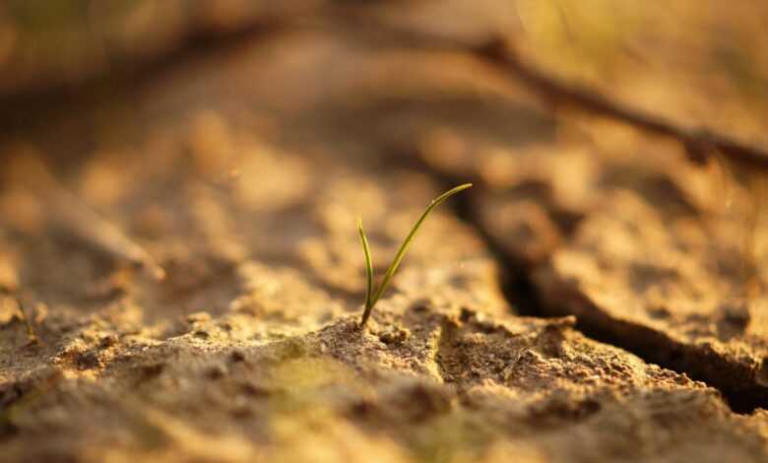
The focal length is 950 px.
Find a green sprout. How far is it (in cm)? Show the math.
Location: (398, 257)
Endpoints: (360, 327), (464, 183)
Size in pixels = sqrt((464 - 360)^2 + (327 - 183)^2) = 178 px
True size: about 2.9 cm
Depth = focal length * true size / size in pixels = 950 * 2.9 / 178 = 15.5 cm
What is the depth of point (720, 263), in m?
0.197
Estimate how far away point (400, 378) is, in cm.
14.6
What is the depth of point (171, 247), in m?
0.197
